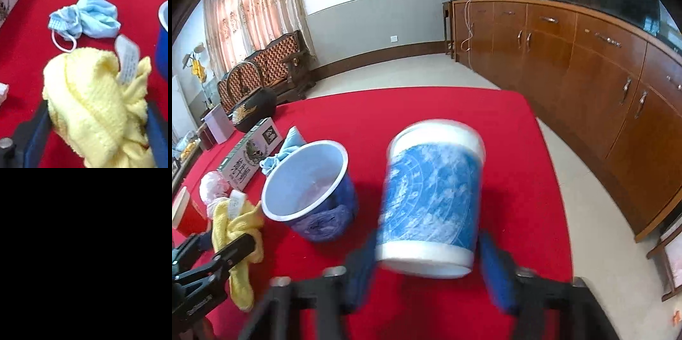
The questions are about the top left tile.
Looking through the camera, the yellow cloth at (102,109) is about 93 mm away.
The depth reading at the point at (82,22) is 180 mm.
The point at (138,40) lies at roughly 194 mm from the camera.
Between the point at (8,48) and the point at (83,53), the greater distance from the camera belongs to the point at (8,48).
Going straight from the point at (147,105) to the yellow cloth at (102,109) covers 31 mm.
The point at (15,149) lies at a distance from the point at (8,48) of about 130 mm.
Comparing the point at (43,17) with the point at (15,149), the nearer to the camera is the point at (15,149).
